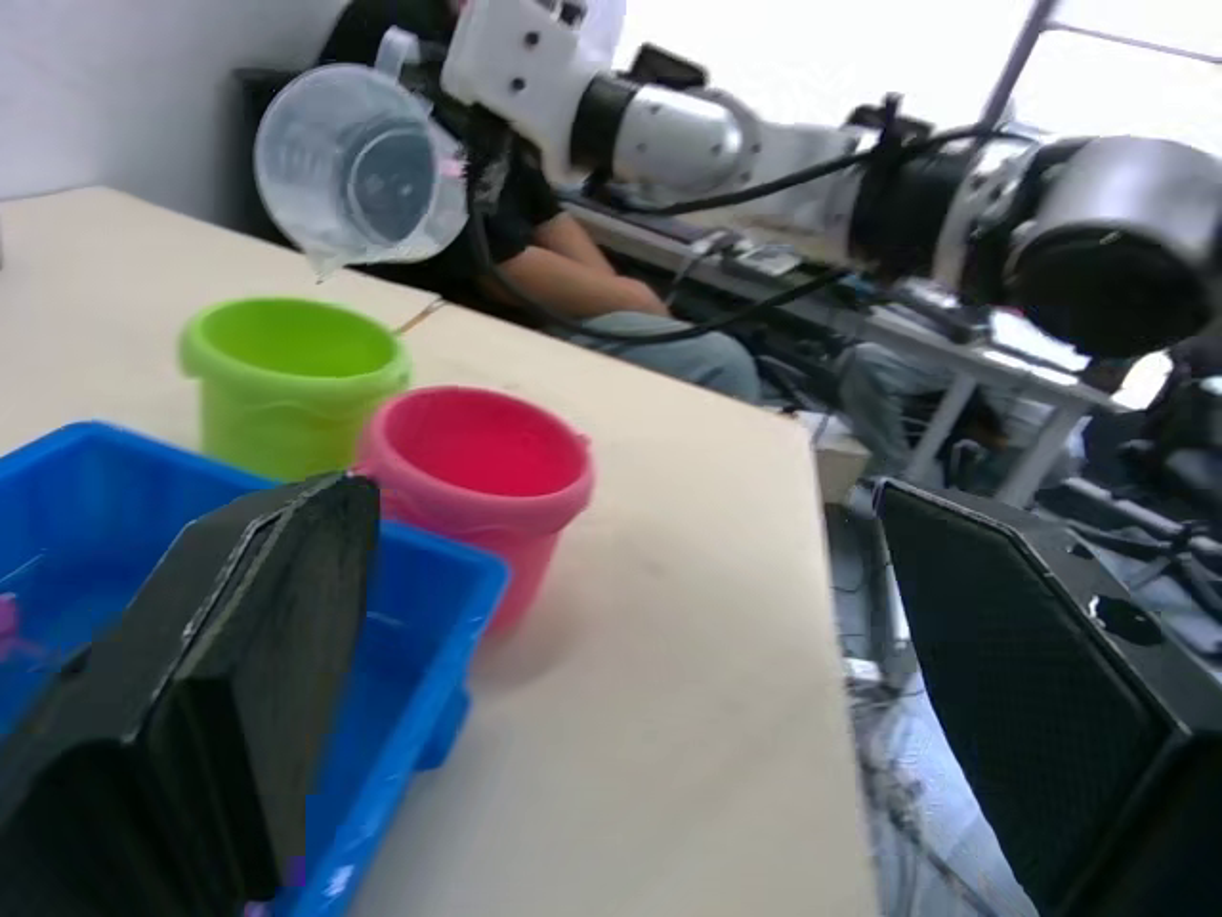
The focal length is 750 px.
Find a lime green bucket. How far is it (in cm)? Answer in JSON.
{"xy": [260, 428], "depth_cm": 36.3}
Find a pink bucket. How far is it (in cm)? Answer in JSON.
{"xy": [472, 467], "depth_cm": 38.6}
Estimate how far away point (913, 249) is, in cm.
34.5
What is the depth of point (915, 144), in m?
0.33
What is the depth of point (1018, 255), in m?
0.30
